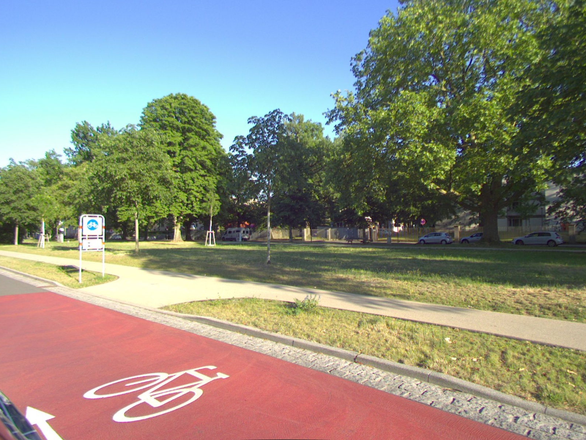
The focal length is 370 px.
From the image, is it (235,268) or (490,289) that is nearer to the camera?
(490,289)

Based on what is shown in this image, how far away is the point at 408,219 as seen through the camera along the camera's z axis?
58.7 metres

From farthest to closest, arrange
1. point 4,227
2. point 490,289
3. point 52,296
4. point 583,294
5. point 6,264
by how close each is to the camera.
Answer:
point 4,227 > point 6,264 > point 52,296 > point 490,289 > point 583,294

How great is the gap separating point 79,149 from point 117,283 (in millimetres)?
76775

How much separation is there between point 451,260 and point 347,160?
1430 cm

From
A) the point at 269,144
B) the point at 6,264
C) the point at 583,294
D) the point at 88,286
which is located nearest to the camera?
the point at 583,294

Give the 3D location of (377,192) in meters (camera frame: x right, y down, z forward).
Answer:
(5.87, -1.85, 25.33)

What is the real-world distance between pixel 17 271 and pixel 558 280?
19.8 metres

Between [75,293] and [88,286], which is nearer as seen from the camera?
[75,293]

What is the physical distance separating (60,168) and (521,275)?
268ft

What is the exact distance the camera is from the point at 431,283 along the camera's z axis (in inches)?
354

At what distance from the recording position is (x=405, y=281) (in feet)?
30.9

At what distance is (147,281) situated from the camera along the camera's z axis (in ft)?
38.9

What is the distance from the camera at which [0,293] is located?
32.5 feet

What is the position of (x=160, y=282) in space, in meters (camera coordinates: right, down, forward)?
(-4.14, 1.91, 11.39)

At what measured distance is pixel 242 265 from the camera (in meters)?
13.7

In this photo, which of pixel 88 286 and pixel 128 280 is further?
pixel 128 280

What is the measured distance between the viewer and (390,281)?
942 cm

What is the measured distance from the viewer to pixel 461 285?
8695 mm

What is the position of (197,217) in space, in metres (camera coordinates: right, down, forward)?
(-14.67, -0.37, 56.13)

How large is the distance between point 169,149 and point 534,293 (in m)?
41.5

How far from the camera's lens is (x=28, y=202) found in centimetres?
3919

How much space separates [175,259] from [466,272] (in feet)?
42.8
